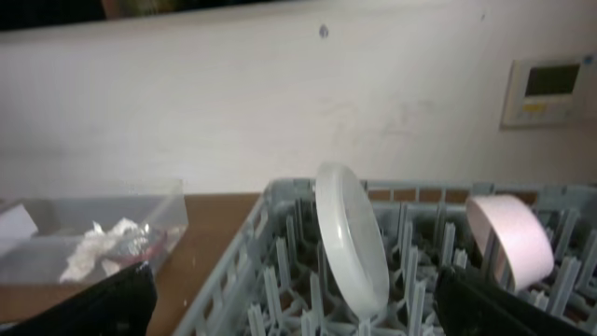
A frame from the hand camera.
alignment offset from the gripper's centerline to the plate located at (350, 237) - right: 50mm / down: 107mm
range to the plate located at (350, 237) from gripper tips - 199mm
